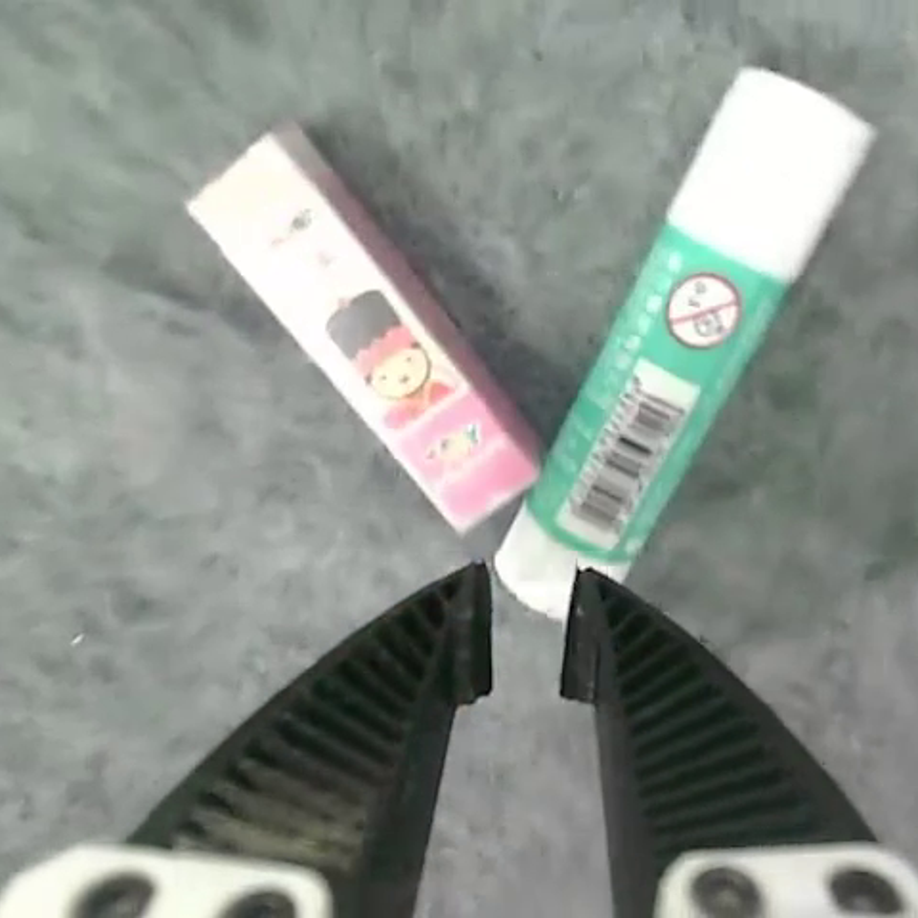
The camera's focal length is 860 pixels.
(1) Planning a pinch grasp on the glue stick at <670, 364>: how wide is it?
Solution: ~1.9 centimeters.
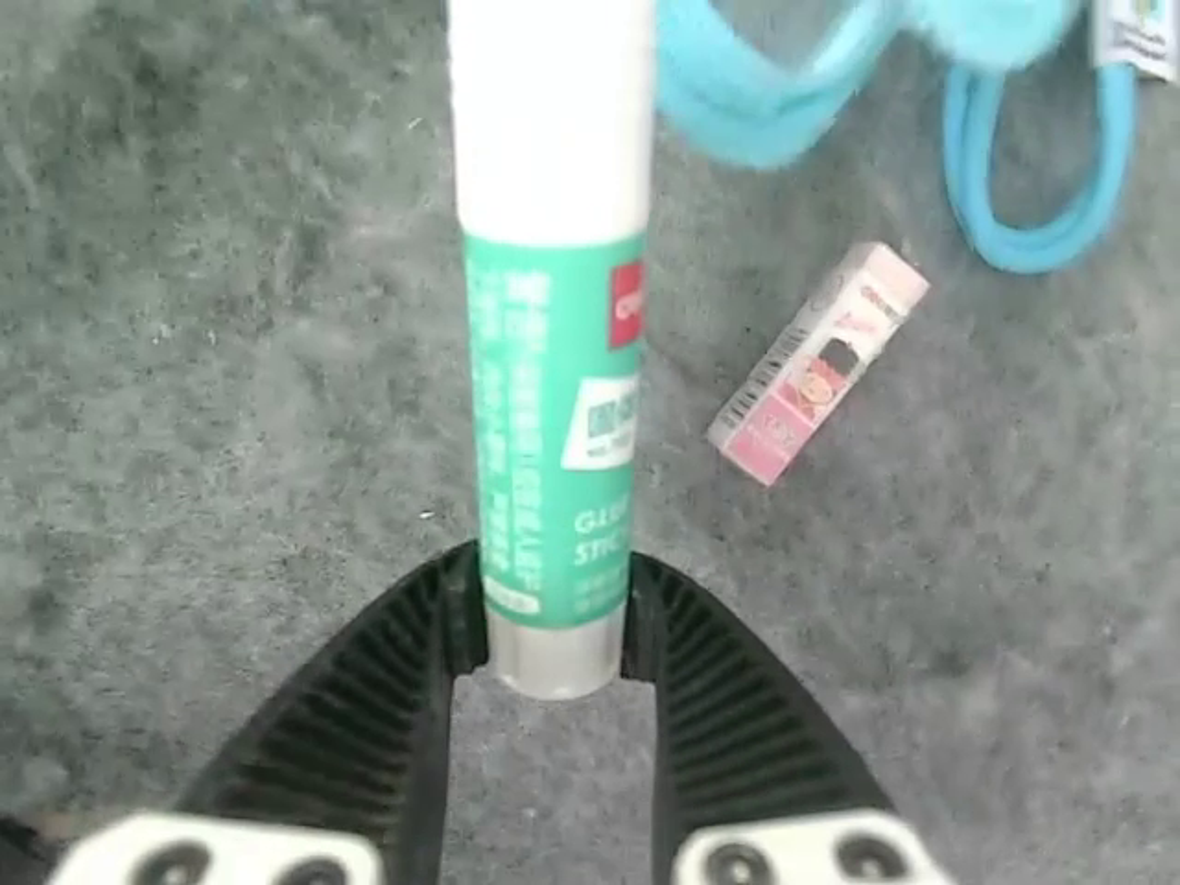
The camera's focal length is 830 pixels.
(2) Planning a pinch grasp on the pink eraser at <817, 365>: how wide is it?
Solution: ~2.1 centimeters.
